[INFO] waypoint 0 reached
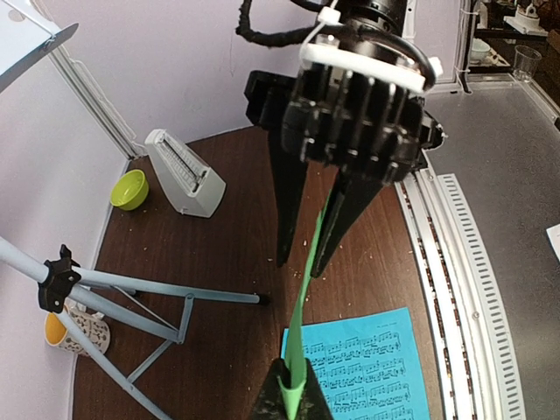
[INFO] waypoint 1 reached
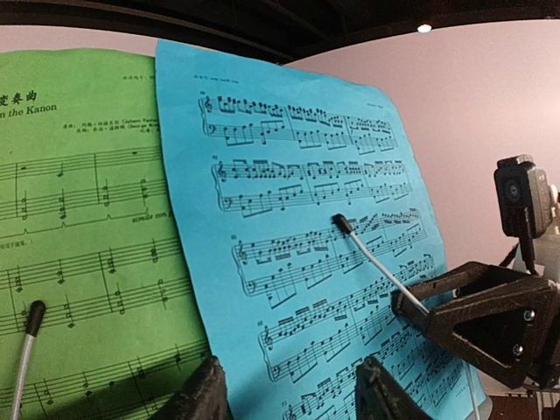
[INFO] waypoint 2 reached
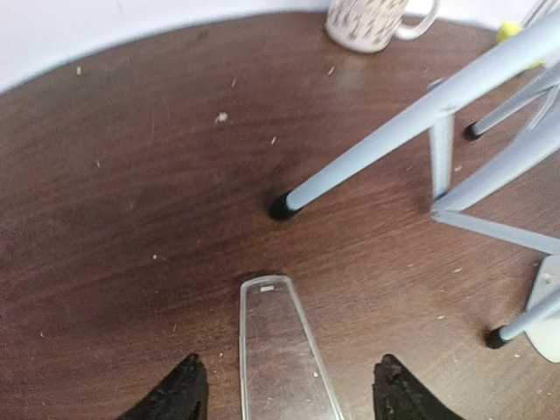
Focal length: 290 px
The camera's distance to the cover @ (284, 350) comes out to 20.5 centimeters.
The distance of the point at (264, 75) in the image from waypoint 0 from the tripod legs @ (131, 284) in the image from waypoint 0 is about 27.0 centimeters.
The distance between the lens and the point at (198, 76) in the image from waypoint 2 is 28.1 centimeters.
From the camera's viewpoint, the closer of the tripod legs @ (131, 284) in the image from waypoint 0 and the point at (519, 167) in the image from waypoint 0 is the tripod legs @ (131, 284) in the image from waypoint 0.
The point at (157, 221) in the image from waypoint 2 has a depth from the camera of 22.5 centimeters.
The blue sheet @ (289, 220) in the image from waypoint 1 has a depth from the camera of 15.0 centimeters.
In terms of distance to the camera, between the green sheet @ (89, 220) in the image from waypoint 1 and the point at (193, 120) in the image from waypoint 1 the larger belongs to the point at (193, 120) in the image from waypoint 1.
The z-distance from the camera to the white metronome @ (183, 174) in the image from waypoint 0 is 54.4 centimeters.
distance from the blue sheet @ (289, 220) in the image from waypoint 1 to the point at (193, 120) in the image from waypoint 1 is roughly 6.9 centimeters
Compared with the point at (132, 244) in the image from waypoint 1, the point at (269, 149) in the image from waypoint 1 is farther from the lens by 5.2 centimeters.
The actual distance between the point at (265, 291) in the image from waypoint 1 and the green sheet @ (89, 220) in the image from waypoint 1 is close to 8.1 centimeters.
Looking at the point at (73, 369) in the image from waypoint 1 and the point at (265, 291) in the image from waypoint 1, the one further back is the point at (265, 291) in the image from waypoint 1.
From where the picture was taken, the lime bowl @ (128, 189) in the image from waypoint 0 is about 70.2 centimeters away.
